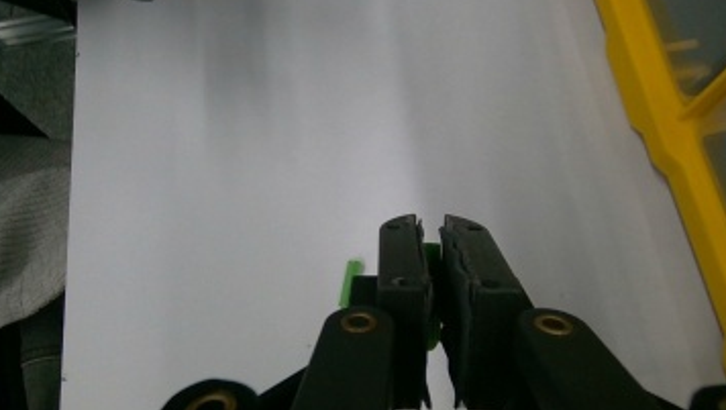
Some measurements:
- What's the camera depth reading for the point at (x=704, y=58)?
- ~19.1 centimetres
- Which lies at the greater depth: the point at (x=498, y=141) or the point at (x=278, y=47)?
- The point at (x=278, y=47)
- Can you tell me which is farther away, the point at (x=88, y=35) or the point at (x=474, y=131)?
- The point at (x=88, y=35)
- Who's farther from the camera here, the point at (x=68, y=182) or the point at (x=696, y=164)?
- The point at (x=68, y=182)
